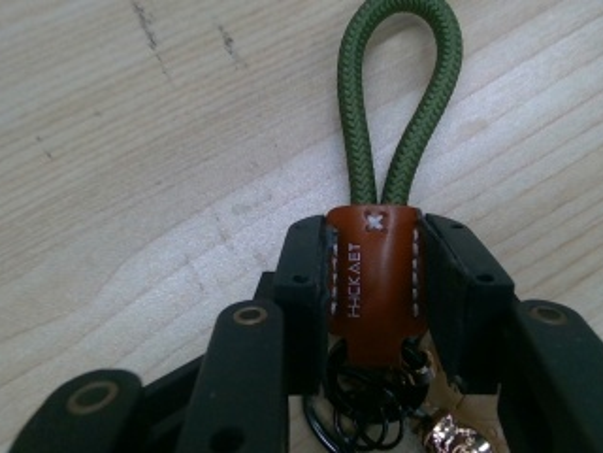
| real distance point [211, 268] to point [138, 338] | 0.028 m. |
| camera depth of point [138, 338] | 0.119 m. |
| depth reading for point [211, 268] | 0.120 m. |
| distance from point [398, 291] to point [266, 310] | 0.030 m. |
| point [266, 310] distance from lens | 0.073 m. |
